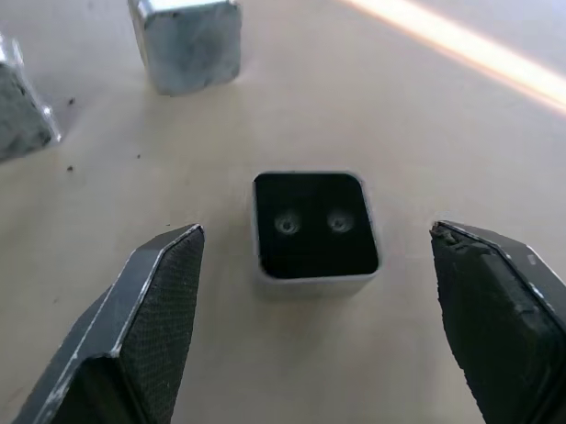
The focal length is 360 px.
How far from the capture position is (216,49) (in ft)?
0.482

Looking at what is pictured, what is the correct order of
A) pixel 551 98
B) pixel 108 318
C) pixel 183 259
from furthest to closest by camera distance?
pixel 551 98
pixel 183 259
pixel 108 318

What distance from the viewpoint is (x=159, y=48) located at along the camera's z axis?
136mm

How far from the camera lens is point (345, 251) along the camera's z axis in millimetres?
107

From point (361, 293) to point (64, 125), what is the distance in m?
0.125

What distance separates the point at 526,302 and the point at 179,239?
0.071 m

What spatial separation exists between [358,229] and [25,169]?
11.6 centimetres

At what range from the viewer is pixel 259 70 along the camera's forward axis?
6.57 inches

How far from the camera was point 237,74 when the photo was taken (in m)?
0.162

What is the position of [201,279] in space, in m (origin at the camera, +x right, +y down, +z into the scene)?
(-0.024, 0.020, 0.105)

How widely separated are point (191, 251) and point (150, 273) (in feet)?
0.075

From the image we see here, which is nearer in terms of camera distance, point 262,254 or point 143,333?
point 143,333

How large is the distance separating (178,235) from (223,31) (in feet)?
0.314

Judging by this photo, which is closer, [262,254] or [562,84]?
[262,254]

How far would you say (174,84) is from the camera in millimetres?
149

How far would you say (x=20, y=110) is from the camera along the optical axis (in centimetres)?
11.6

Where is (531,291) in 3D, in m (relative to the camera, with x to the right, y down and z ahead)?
(0.044, 0.014, 0.063)

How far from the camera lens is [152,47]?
134 mm

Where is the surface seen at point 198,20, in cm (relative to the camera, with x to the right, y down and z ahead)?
(-3.2, -7.2, 13.4)

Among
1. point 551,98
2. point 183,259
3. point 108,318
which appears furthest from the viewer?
point 551,98

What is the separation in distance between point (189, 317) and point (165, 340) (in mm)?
16

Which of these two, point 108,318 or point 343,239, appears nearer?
point 108,318

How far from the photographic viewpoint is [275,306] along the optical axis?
0.106 metres
